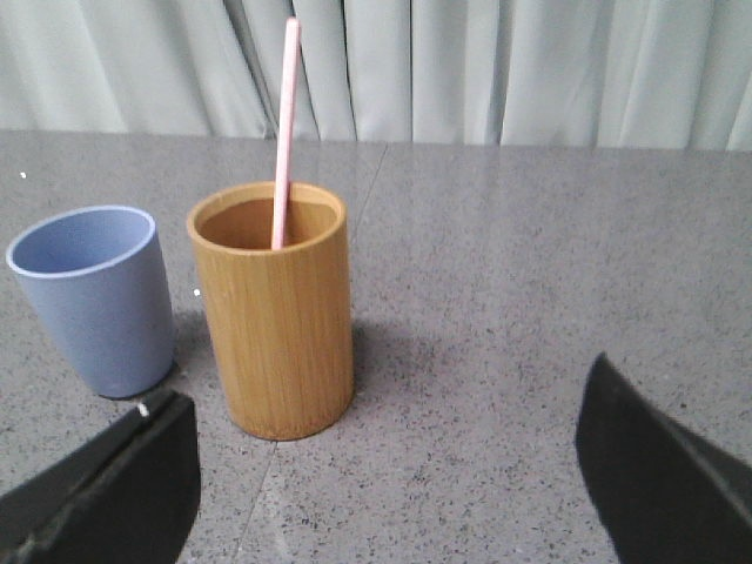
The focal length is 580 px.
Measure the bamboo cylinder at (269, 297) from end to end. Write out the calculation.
Physical size ~ 14.7 cm
Edges: (265, 182), (276, 438)
Size in the image = sqrt((276 - 265)**2 + (438 - 182)**2) = 256 px
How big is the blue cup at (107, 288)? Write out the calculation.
Physical size ~ 11.7 cm
Edges: (65, 214), (159, 380)
Size in the image = sqrt((159 - 65)**2 + (380 - 214)**2) = 191 px
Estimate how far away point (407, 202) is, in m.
0.589
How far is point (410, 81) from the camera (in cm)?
68.9
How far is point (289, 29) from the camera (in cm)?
31.8
